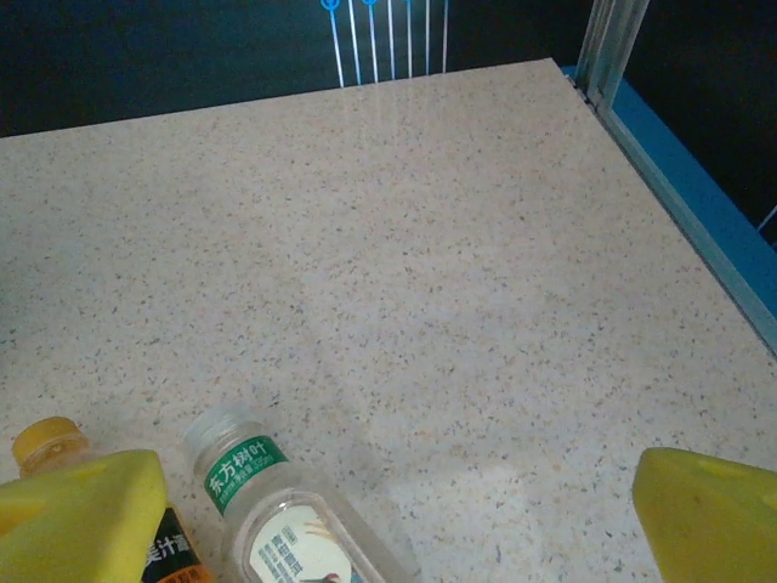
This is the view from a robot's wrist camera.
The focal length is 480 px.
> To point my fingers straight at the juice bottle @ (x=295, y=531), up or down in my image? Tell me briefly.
Head down to aim at the juice bottle @ (x=295, y=531).
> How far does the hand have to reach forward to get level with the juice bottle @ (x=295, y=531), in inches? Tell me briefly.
2.6 inches along the approach axis.
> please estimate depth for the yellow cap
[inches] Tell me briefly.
Maybe 9.5 inches.
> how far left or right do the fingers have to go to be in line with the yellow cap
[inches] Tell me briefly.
7.1 inches left or so.
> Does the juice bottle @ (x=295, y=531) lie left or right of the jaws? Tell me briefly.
For the juice bottle @ (x=295, y=531), it's left.
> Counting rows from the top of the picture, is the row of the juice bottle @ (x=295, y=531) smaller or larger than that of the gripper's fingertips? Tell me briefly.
The row number is larger for the juice bottle @ (x=295, y=531).
